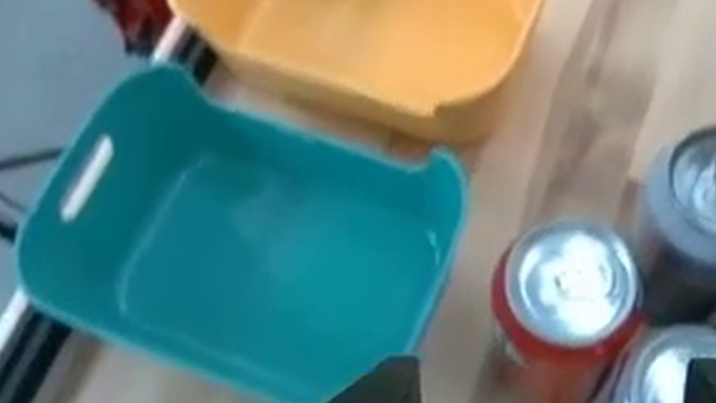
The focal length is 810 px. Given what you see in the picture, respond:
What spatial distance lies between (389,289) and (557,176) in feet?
0.397

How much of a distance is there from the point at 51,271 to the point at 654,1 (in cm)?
39.6

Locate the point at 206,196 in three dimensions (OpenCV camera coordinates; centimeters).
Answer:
(-8.7, -0.2, 50.1)

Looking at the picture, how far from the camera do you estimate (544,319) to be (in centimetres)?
31.9

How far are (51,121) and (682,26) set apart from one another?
1.309 meters

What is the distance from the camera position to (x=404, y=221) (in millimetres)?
473

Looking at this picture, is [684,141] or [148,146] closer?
[684,141]

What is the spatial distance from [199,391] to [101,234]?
0.101 m

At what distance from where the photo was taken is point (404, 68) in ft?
1.715

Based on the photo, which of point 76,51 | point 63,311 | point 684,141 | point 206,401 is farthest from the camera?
point 76,51

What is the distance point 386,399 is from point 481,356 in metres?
0.360

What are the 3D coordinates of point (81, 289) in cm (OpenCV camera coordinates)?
(-14.3, 4.7, 45.2)

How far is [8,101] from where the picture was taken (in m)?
1.614

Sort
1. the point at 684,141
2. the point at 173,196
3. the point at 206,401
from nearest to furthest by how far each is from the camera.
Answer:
the point at 684,141 < the point at 206,401 < the point at 173,196

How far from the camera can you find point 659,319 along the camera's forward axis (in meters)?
0.403

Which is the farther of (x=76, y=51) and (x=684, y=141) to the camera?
(x=76, y=51)

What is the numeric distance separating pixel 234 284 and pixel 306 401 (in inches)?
3.92

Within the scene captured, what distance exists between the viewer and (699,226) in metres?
0.327

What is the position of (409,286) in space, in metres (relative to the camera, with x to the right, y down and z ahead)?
(0.030, 0.049, 0.460)

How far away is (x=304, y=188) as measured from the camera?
49.4 centimetres

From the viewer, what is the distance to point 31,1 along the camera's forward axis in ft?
5.611

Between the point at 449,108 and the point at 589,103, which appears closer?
the point at 449,108

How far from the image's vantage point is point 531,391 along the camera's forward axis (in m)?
0.401
